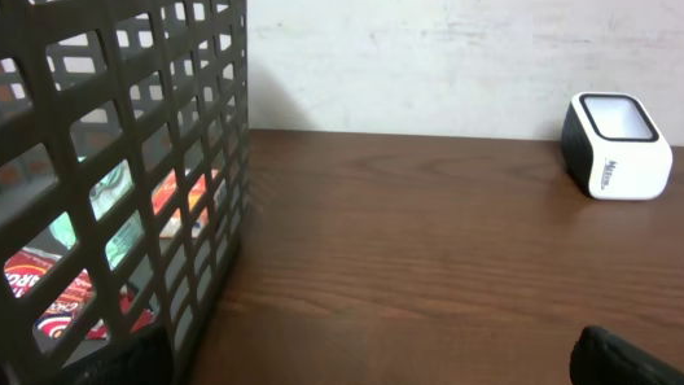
Operator: delta depth pixel x=333, y=156 vs pixel x=435, y=209?
A: 21.7cm
B: 83.3cm
C: 11.1cm
D: 42.5cm
Robot: C
Operator: What's the distance between pixel x=657, y=26 and pixel x=435, y=209?
A: 14.4cm
B: 38.2cm
C: 23.5cm
D: 62.2cm
Robot: B
Operator: Am I right that pixel x=351, y=135 is closer to the camera than pixel x=675, y=193, or not?
A: Yes
B: No
Robot: B
